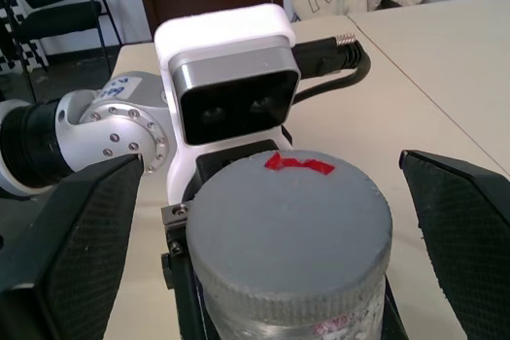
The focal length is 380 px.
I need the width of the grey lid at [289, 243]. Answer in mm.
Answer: 43 millimeters
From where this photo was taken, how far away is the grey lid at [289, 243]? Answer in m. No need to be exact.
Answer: 0.08 meters
